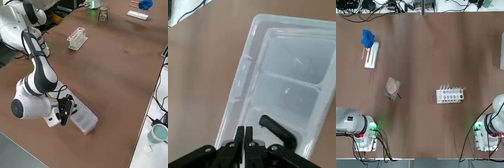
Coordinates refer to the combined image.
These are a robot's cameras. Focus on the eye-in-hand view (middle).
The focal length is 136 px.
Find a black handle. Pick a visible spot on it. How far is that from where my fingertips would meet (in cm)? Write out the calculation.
Where the fingertips would meet: at (246, 132), depth ≈ 15.6 cm
Black handle: at (277, 132), depth ≈ 15.8 cm
Ahead = object depth - fingertip depth = 15.8 - 15.6 = 0.2 cm
Right of the fingertips ≈ 3.7 cm
Down from the fingertips ≈ 0.1 cm
Distance = √(ahead² + right² + down²) = √(0.2² + 3.7² + 0.1²) = 3.7 cm
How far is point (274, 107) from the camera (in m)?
0.223
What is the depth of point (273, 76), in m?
0.225
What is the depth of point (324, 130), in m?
0.218
